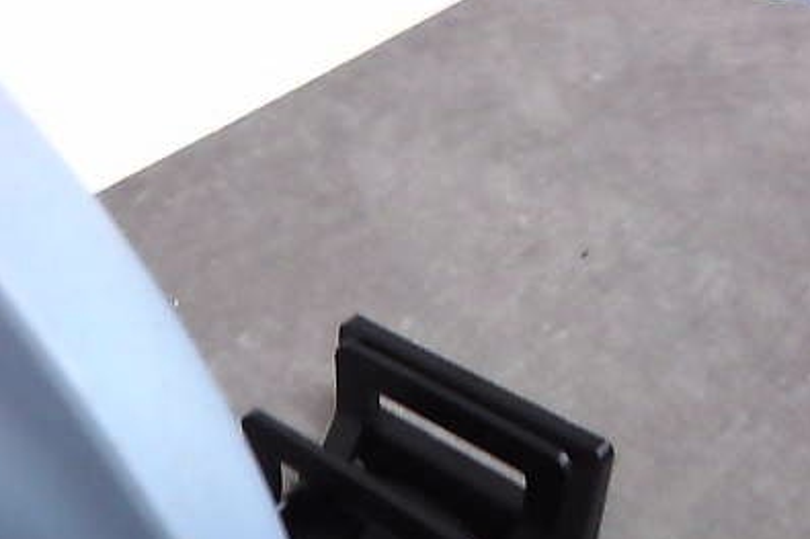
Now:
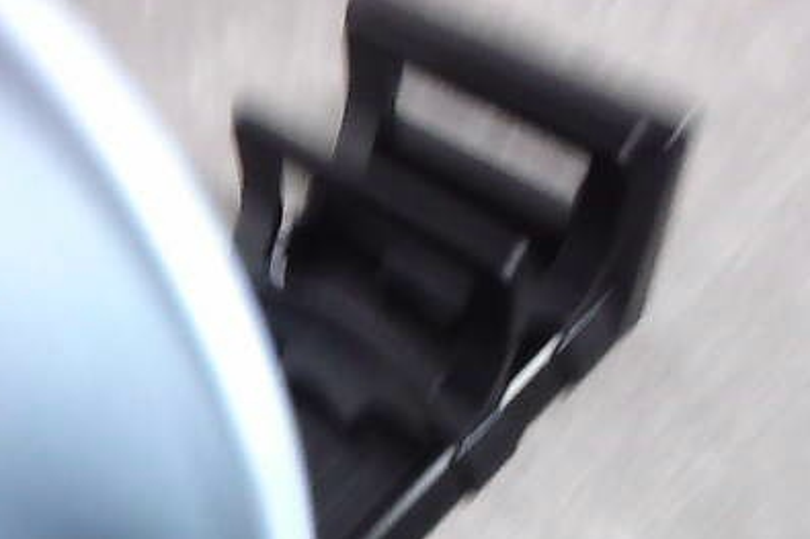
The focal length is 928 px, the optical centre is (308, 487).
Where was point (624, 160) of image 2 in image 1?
[564, 462]
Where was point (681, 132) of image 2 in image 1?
[611, 441]
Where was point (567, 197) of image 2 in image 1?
[518, 490]
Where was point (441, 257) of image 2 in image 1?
[414, 534]
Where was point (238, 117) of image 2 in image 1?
[250, 413]
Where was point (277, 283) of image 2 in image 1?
out of view
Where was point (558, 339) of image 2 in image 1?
out of view
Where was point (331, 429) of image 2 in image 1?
out of view
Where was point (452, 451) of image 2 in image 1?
out of view
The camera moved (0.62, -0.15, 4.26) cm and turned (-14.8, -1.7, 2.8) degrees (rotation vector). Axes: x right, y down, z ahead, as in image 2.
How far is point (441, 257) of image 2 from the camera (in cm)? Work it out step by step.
Match in image 1: (414, 534)
Lens distortion: small
Without the rotation = (414, 534) rotated by (14.8, 1.7, -2.8) degrees = (441, 285)
Shift in y = 285 - 257 = 28 px
Pixels from centre = 285 - 487 = -202 px
Depth = (focal length × move down - pixels from centre × move ahead) / shift = (928 × (-0.15) - (-202) × 4.26) / 28 = (-139.2 - (-860.52)) / 28 = 721.32 / 28 = 25.8 cm
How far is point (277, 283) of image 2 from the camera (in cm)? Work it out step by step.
Match in image 1: out of view, so can't triangulate
Depth ≈ 31.3 cm
